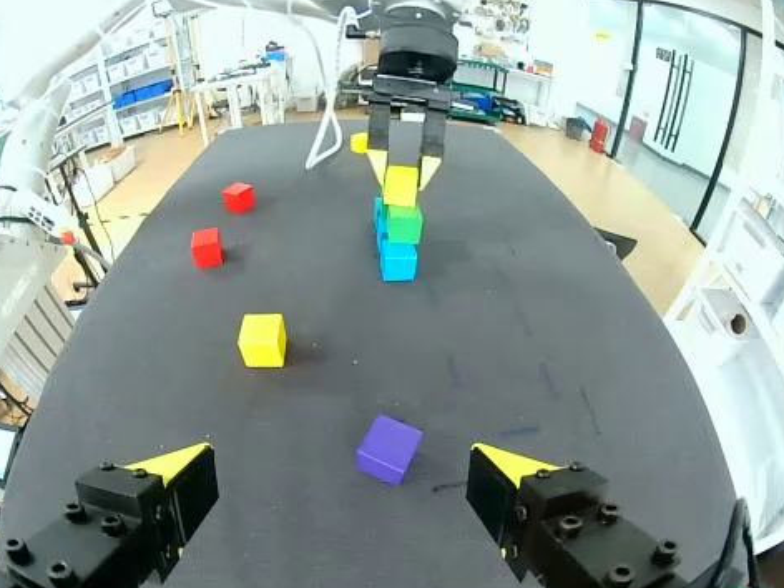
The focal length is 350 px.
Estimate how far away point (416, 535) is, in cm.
18.2
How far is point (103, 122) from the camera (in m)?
2.989
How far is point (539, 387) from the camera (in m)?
0.250
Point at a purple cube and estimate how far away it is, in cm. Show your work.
Location: (389, 450)
Edge pixels: (364, 437), (412, 461)
Span in the image = sqrt((412 - 364)**2 + (461 - 437)**2) = 54 px
Physical span ~ 3.1 cm
Distance from the camera = focal length * physical span / span in the image = 350 * 3.1 / 54 = 20.1 cm
